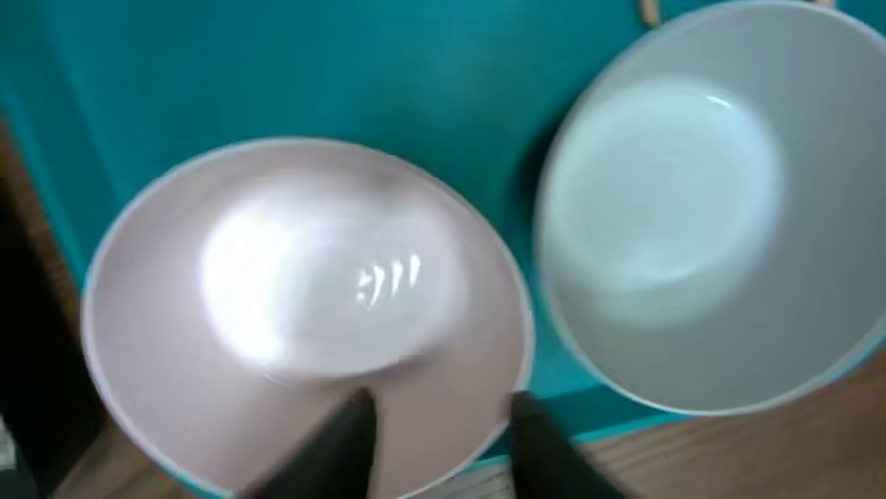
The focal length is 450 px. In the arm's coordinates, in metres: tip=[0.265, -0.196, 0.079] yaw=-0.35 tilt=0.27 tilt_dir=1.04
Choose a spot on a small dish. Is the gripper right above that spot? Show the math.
Small dish: pixel (306, 319)
Going straight down, the gripper lands at: (431, 312)
Gap right in the picture ~ -0.044 m
Gap up in the picture ~ -0.003 m
Picture right, in the arm's axes = (cos(yaw), sin(yaw)) = (cos(-0.35), sin(-0.35)) = (0.939, -0.343)
Picture up, in the arm's axes = (-sin(yaw), cos(yaw)) = (0.343, 0.939)
Move = gap right * picture right + gap up * picture up = -0.044 * (0.939, -0.343) + (-0.003) * (0.343, 0.939) = (-0.042, 0.012) m
Target = tip + move = (0.265, -0.196) + (-0.042, 0.012) = (0.223, -0.184) m
Length of the move = sqrt((-0.042)**2 + 0.012**2) = 0.044 m
Lined up (within 0.02 m)? 0.044 >= 0.02, so no
